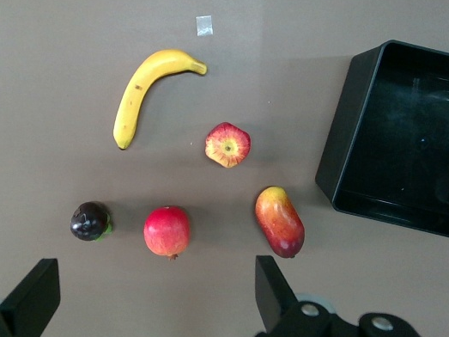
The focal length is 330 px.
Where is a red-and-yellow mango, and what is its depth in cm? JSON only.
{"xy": [280, 222], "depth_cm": 52.6}
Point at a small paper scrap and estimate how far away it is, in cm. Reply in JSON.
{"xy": [203, 25], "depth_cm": 52.7}
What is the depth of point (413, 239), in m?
0.573
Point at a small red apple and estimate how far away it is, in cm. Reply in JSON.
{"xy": [228, 144], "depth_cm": 49.1}
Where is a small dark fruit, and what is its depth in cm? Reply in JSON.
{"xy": [89, 222], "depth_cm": 52.6}
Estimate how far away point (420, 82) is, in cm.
53.0
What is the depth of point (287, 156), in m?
0.556
